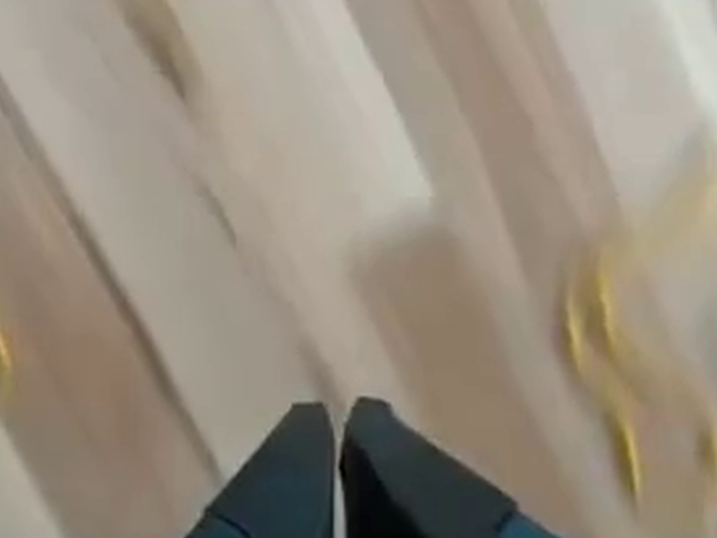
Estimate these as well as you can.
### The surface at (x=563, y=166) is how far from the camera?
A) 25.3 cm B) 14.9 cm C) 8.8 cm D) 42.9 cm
A

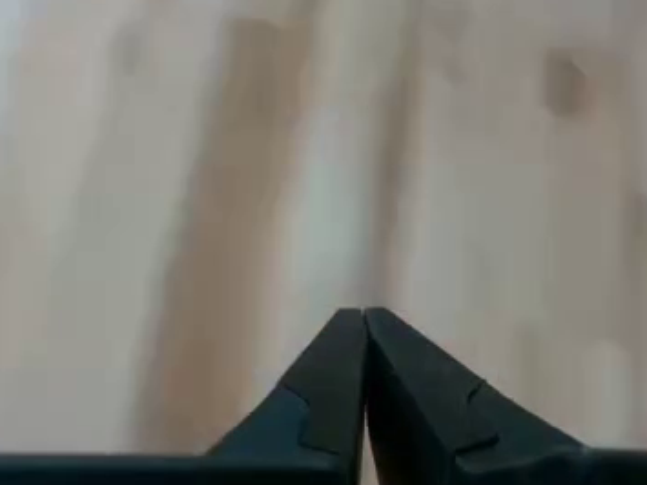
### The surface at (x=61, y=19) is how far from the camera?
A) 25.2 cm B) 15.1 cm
A

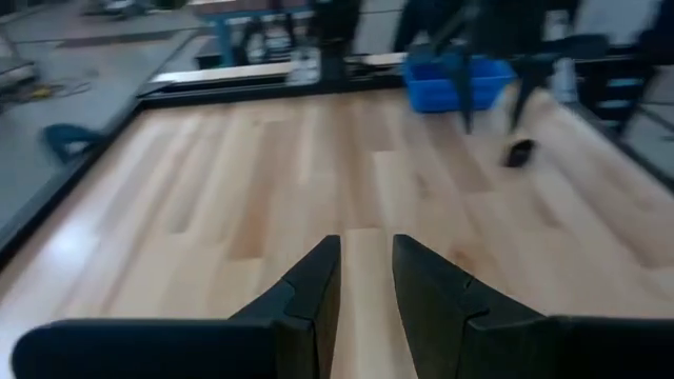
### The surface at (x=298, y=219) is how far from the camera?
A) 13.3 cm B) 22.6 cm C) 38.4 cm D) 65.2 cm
C

